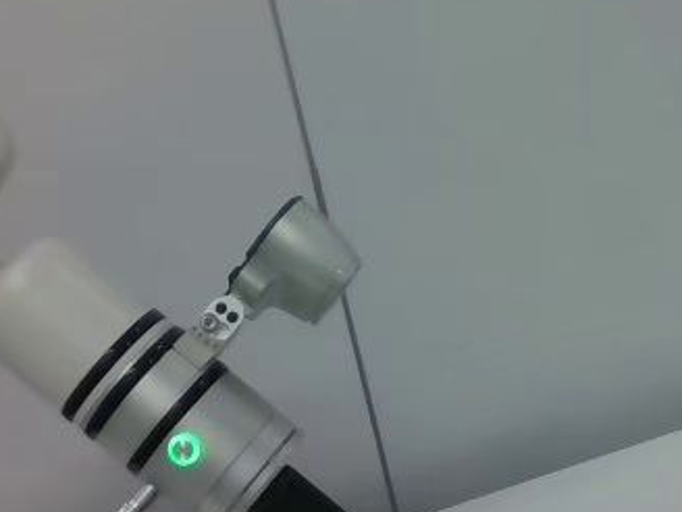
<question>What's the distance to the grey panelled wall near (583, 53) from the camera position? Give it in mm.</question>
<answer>804 millimeters.</answer>
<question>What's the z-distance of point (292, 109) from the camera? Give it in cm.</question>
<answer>78.5 centimeters.</answer>
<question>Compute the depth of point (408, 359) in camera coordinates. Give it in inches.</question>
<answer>32.8 inches.</answer>
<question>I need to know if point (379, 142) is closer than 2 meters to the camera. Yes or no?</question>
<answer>Yes.</answer>
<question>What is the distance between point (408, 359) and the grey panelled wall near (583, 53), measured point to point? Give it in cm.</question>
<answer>23.1 centimeters.</answer>
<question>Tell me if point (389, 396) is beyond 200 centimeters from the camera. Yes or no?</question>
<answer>No.</answer>
